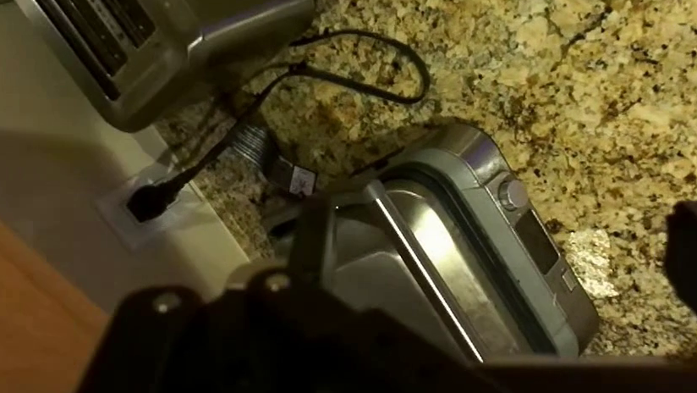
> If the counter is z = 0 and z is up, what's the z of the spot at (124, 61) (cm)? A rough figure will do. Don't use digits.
Nineteen centimetres
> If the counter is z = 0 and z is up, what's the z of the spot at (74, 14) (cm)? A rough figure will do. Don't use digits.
Eighteen centimetres
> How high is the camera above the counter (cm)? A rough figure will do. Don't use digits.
Sixty centimetres
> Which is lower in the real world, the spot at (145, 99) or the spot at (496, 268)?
The spot at (496, 268)
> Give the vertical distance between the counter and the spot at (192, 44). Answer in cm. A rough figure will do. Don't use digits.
Nineteen centimetres
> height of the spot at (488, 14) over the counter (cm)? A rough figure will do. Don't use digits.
Zero centimetres
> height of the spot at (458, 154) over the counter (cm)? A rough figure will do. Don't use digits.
Six centimetres
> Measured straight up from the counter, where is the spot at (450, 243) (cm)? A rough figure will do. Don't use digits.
Twelve centimetres
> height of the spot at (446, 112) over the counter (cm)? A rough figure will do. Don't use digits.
Zero centimetres
